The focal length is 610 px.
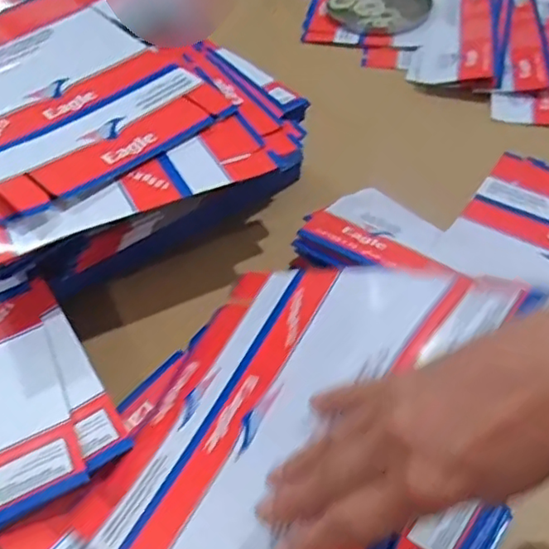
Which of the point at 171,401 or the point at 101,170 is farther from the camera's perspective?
the point at 101,170

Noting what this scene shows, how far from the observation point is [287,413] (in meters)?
0.353

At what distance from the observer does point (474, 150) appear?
888mm

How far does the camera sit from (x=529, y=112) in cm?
79.9

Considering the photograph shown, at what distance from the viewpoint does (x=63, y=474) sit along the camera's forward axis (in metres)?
0.447

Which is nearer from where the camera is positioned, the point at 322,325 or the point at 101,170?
the point at 322,325

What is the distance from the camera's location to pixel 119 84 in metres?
0.625

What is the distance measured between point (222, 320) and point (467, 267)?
27.4 centimetres

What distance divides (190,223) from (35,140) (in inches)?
6.26

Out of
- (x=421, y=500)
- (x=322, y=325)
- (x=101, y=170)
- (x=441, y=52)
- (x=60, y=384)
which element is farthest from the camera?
(x=441, y=52)

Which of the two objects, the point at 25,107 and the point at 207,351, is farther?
the point at 25,107

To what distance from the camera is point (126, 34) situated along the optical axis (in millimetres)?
683

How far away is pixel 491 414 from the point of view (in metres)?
0.219

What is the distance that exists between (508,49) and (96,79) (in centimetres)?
58.3

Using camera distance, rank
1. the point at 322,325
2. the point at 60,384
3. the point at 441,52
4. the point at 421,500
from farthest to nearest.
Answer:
the point at 441,52
the point at 60,384
the point at 322,325
the point at 421,500

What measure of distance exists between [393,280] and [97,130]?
0.344m

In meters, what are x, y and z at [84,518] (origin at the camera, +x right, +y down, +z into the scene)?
(-0.136, 0.175, 0.435)

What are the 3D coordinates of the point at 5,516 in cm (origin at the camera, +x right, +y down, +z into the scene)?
(-19.2, 17.3, 43.6)

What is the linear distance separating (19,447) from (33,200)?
0.196 meters

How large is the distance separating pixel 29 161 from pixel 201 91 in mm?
184

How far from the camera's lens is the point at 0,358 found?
1.694 ft

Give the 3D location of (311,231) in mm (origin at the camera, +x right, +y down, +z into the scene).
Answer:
(36, -41, 594)

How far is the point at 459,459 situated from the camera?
0.215 metres
